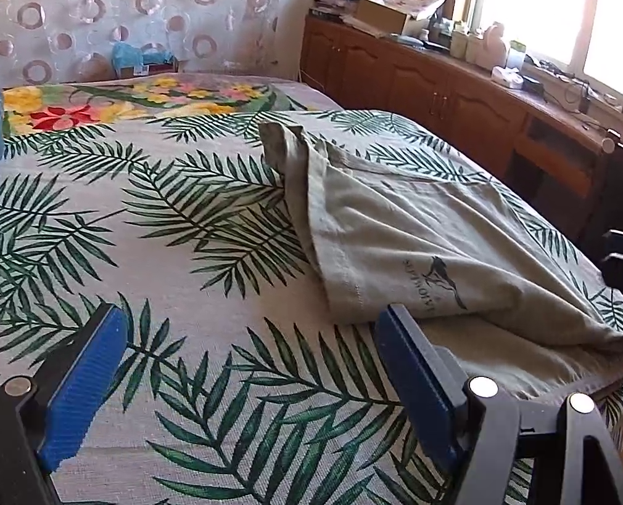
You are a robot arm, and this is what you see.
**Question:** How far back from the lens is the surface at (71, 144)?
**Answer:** 30.6cm

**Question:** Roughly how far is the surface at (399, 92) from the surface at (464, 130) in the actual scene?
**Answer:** 38.5cm

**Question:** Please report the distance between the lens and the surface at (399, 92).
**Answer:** 158.1cm

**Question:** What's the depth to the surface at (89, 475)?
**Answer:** 11.9cm

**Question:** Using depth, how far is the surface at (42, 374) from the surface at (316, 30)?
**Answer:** 225.1cm

